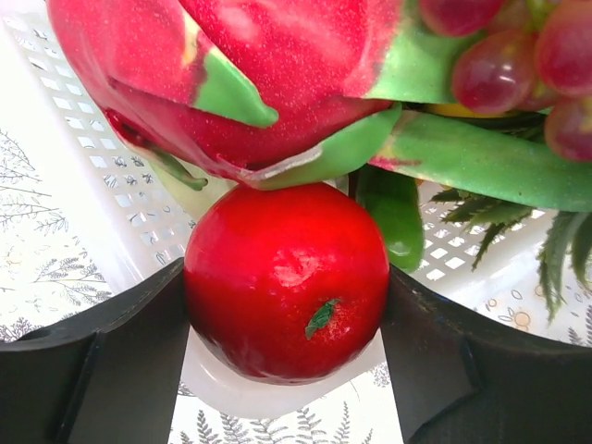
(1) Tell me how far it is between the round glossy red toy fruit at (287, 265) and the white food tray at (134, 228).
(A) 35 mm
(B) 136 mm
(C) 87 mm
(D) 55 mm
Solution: (C) 87 mm
